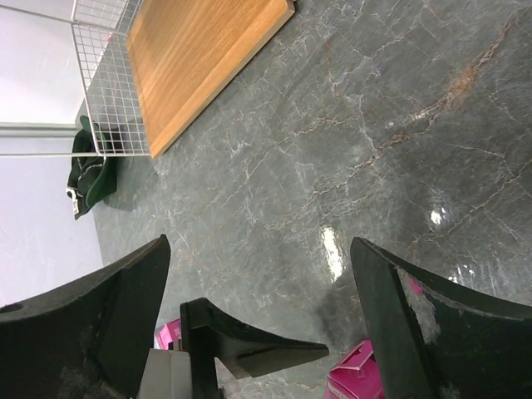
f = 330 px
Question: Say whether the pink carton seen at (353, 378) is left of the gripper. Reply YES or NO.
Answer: NO

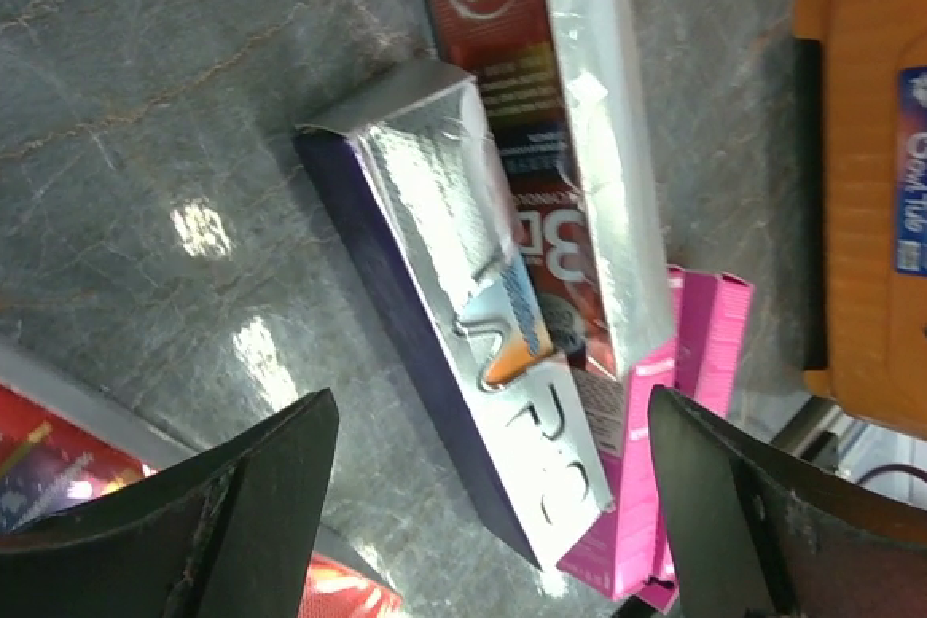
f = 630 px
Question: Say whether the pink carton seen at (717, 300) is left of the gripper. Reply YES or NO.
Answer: NO

